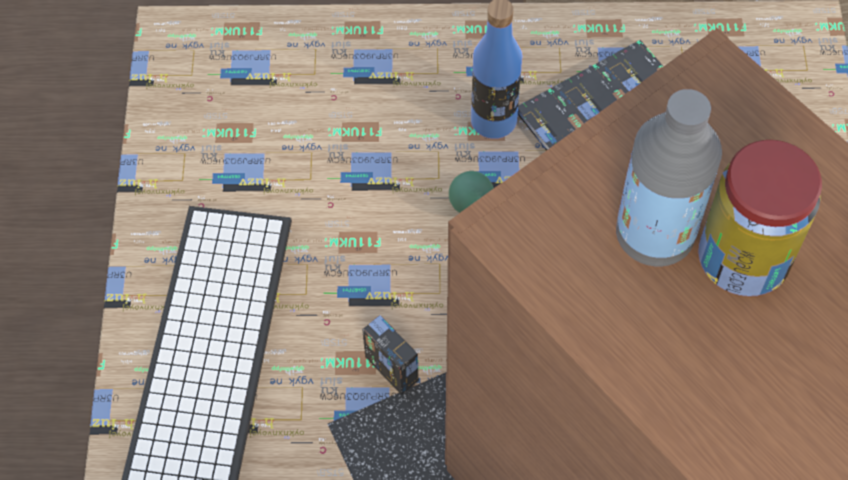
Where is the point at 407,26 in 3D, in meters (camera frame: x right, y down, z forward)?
(-0.022, -0.288, 1.967)

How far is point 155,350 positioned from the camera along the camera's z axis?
1.724 m

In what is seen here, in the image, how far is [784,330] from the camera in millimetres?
1126

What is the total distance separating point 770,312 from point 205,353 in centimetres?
79.4

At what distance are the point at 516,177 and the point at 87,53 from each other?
2084 millimetres

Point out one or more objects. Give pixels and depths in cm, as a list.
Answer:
- ball (468, 189): 177.9 cm
- bottle (496, 75): 175.8 cm

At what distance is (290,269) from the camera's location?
1.790 metres

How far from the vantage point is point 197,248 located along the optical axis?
5.859 feet

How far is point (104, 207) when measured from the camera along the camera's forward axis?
2.908m

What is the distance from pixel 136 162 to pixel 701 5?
2.579 feet

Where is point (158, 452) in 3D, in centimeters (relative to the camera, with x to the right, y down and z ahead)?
(-30.2, 24.2, 165.9)

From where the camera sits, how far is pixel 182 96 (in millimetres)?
1915

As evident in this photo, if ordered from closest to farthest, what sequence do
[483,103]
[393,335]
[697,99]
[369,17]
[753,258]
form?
[697,99]
[753,258]
[393,335]
[483,103]
[369,17]

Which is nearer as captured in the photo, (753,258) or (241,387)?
(753,258)

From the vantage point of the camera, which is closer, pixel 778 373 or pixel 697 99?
pixel 697 99

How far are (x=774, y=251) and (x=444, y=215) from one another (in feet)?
2.594

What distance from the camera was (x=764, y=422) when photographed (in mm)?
1089

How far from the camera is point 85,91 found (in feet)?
9.986
